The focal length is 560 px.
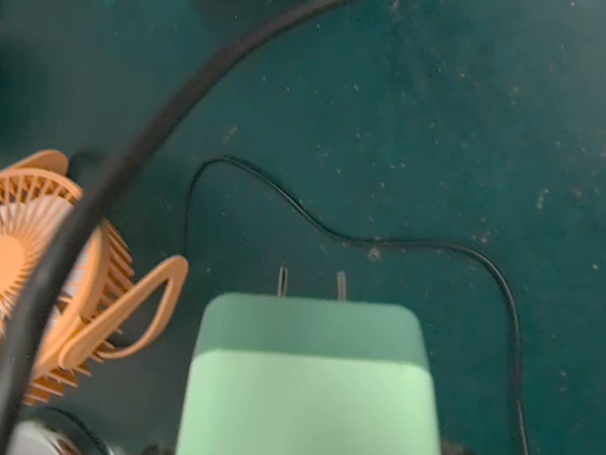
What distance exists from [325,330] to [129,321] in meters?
0.35

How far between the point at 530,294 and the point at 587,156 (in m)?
0.07

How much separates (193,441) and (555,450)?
9.76 inches

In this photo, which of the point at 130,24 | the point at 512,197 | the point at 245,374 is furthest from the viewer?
the point at 130,24

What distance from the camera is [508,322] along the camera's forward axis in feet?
0.93

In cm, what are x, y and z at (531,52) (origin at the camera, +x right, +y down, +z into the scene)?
(10.9, -7.9, 26.1)

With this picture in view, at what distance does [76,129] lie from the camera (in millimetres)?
417

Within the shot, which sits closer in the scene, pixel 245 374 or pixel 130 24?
pixel 245 374

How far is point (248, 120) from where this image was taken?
343 millimetres

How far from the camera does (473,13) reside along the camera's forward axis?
0.27 metres

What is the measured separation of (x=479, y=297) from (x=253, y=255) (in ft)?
0.45

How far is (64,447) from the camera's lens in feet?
1.45

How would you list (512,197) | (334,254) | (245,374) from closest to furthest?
(245,374)
(512,197)
(334,254)

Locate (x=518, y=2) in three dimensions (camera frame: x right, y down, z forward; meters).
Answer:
(0.103, -0.102, 0.260)

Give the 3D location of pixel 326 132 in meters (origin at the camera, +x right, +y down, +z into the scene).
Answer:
(0.014, -0.052, 0.318)

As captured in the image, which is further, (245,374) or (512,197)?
(512,197)

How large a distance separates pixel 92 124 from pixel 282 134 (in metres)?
0.16

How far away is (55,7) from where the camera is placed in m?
0.41

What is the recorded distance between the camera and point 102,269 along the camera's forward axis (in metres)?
0.34

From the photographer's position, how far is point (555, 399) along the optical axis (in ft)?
0.91

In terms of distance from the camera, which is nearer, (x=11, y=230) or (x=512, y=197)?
(x=512, y=197)

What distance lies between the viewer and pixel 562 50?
0.833 feet

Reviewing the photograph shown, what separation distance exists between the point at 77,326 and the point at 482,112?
0.24m
